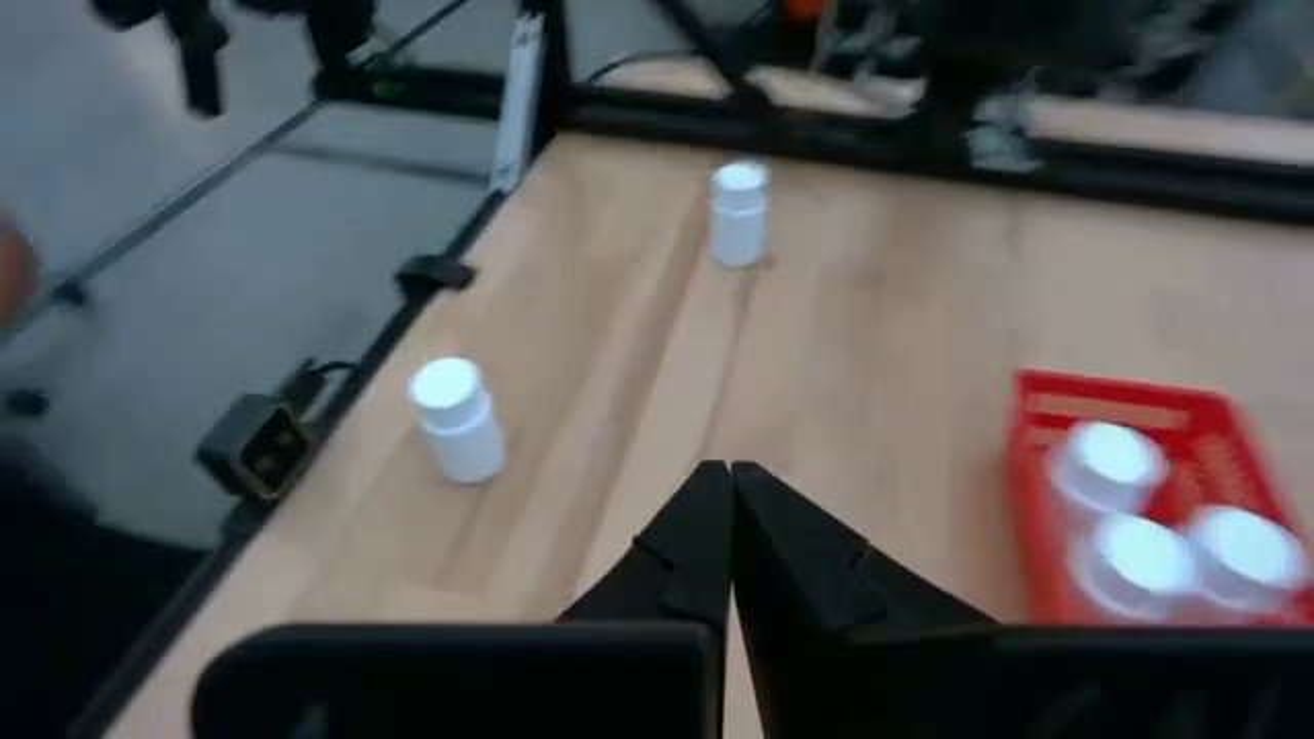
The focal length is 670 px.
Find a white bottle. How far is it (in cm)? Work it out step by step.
Pixel: (448, 393)
Edge pixels: (425, 433), (493, 409)
Span in the image = √((493 - 425)² + (433 - 409)²) = 72 px
Physical span ≈ 3.8 cm
Depth = focal length · physical span / span in the image = 670 · 3.8 / 72 = 35.4 cm
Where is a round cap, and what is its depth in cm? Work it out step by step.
Pixel: (1253, 561)
Edge pixels: (1222, 605), (1264, 520)
Span in the image = √((1264 - 1222)² + (605 - 520)²) = 95 px
Physical span ≈ 4.0 cm
Depth = focal length · physical span / span in the image = 670 · 4.0 / 95 = 28.2 cm
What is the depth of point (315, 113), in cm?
249.7
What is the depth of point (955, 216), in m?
0.554
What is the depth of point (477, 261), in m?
0.531
